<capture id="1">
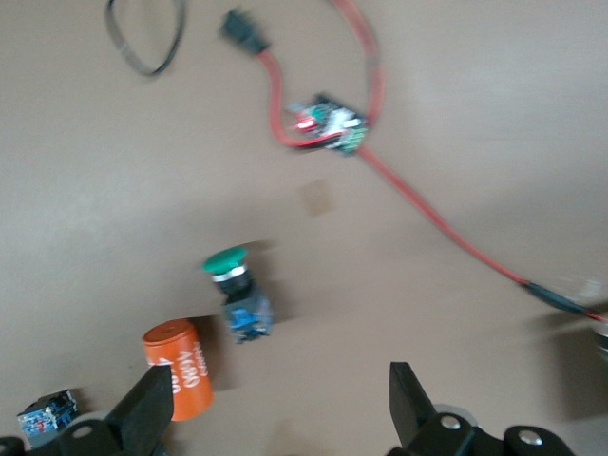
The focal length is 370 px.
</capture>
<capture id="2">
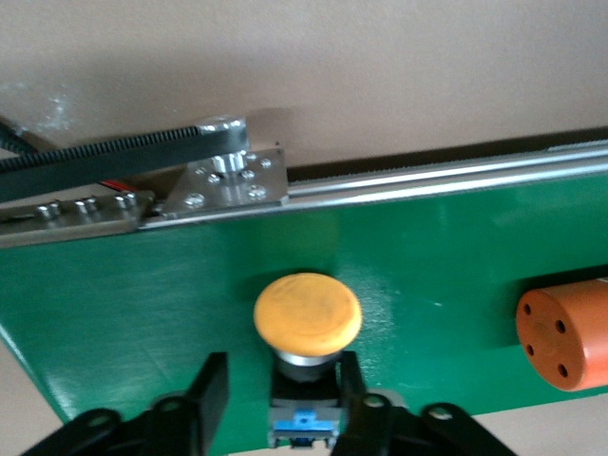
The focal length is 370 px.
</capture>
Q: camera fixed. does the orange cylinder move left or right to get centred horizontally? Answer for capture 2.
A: left
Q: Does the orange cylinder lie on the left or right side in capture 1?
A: left
